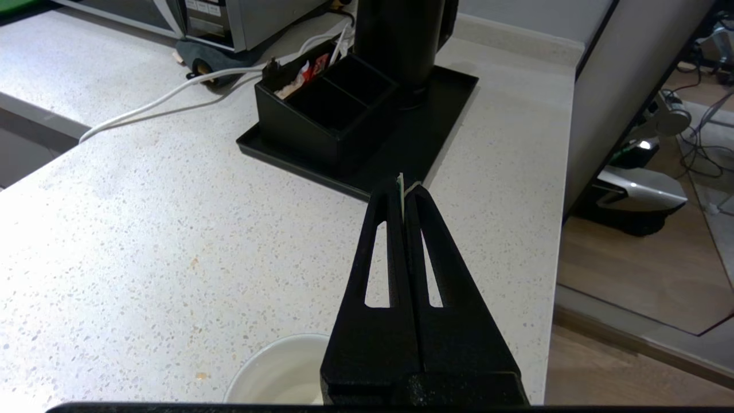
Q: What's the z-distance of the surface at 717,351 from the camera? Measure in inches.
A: Depth: 44.0 in.
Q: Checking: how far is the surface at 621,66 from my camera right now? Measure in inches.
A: Its depth is about 28.3 in.
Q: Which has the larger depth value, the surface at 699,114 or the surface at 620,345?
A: The surface at 699,114, it's more distant.
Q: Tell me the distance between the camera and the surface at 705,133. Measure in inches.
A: Estimated at 88.2 in.
